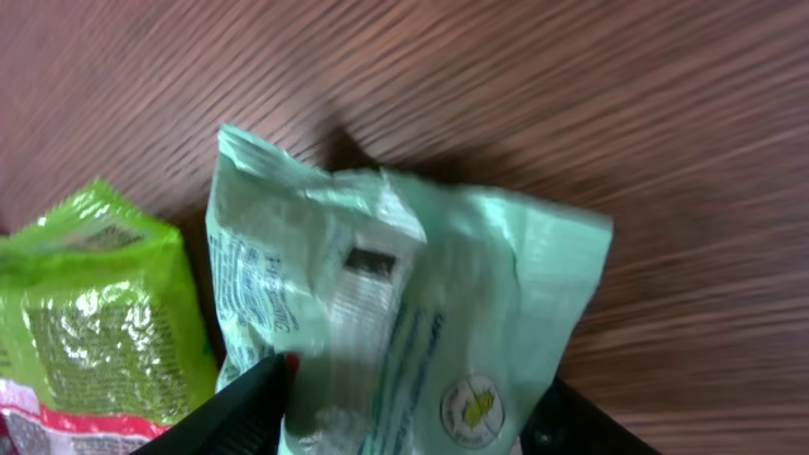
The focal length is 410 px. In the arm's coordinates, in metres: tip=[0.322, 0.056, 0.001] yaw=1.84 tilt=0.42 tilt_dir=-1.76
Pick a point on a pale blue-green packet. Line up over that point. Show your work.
Pale blue-green packet: at (400, 277)
Spot straight below the gripper: (399, 376)
Error right in the image ≈ 0.004 m
Error up in the image ≈ 0.029 m
Image right, in the arm's axes = (cos(yaw), sin(yaw)) = (cos(1.84), sin(1.84)) = (-0.266, 0.964)
Image up, in the arm's axes = (-sin(yaw), cos(yaw)) = (-0.964, -0.266)
Move = error right * image right + error up * image up = 0.004 * (-0.266, 0.964) + 0.029 * (-0.964, -0.266) = (-0.029, -0.004) m
Target = tip + move = (0.322, 0.056) + (-0.029, -0.004) = (0.293, 0.052) m
Distance to move = sqrt((-0.029)^2 + (-0.004)^2) = 0.029 m
Lined up before the move (within 0.02 m)? 0.029 >= 0.02, so no
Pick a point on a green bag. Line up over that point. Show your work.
Green bag: at (108, 364)
Spot straight below the gripper: (399, 376)
Error right in the image ≈ -0.098 m
Error up in the image ≈ -0.018 m (measured in the arm's xy plane; from this camera angle, the point appears above the landing spot)
Image right, in the arm's axes = (cos(yaw), sin(yaw)) = (cos(1.84), sin(1.84)) = (-0.266, 0.964)
Image up, in the arm's axes = (-sin(yaw), cos(yaw)) = (-0.964, -0.266)
Move = error right * image right + error up * image up = -0.098 * (-0.266, 0.964) + (-0.018) * (-0.964, -0.266) = (0.043, -0.090) m
Target = tip + move = (0.322, 0.056) + (0.043, -0.090) = (0.365, -0.034) m
Distance to move = sqrt(0.043^2 + (-0.090)^2) = 0.100 m
Lined up before the move (within 0.02 m)? 0.100 >= 0.02, so no
